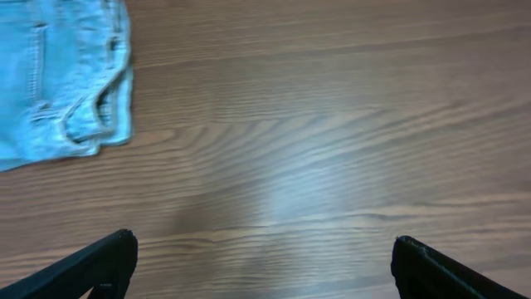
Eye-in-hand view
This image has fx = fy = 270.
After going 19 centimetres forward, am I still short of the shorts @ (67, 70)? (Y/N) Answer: Y
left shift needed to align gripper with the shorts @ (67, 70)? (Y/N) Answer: Y
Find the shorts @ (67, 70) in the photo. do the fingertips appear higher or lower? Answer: lower
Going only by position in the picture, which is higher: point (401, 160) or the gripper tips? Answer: point (401, 160)
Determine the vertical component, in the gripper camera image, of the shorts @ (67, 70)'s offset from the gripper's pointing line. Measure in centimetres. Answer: up by 2.0 centimetres
